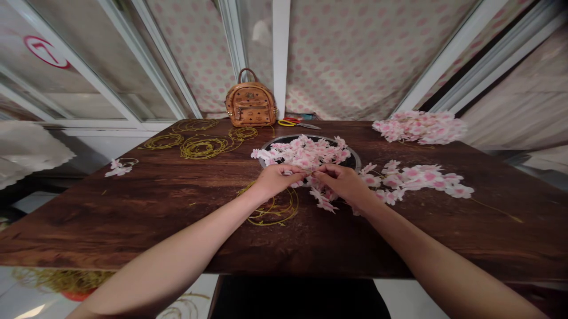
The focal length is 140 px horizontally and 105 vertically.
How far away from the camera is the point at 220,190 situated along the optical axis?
0.33 metres

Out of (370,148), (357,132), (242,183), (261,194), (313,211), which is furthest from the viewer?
(357,132)

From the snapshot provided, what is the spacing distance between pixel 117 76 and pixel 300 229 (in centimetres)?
105.1

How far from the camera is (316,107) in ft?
2.52

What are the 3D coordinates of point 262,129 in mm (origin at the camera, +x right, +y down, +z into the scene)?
(-65, -160, 587)

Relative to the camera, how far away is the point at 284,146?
1.396 ft

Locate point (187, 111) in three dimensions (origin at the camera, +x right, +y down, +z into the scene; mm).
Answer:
(-480, -327, 734)

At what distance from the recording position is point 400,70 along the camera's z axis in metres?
0.58

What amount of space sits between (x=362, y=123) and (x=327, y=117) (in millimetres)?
213

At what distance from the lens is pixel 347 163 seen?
1.385ft

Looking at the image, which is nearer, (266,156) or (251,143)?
(266,156)

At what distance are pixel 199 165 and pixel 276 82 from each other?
1.687ft

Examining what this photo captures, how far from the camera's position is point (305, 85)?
2.159 feet

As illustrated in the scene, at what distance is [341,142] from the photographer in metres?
0.46

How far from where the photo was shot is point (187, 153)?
442 mm

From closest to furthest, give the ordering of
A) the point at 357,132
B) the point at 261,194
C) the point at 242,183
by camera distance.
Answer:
the point at 261,194 → the point at 242,183 → the point at 357,132

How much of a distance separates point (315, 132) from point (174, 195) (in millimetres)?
548

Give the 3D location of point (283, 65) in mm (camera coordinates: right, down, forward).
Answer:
(22, -452, 511)

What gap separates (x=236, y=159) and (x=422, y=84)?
86.4 cm

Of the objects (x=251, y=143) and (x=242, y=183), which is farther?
(x=251, y=143)

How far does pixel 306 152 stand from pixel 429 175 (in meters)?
0.28

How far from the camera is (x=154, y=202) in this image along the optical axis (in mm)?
306

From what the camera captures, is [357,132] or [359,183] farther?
[357,132]
